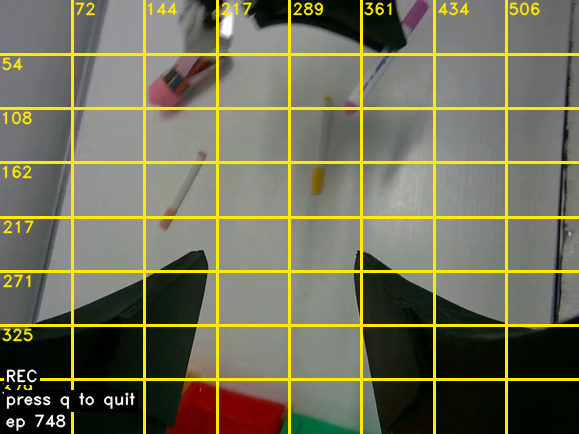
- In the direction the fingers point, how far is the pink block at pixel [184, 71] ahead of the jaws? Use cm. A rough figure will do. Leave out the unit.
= 39
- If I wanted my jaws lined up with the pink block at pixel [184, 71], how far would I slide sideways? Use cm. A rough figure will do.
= left by 14
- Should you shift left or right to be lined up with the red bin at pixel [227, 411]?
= left
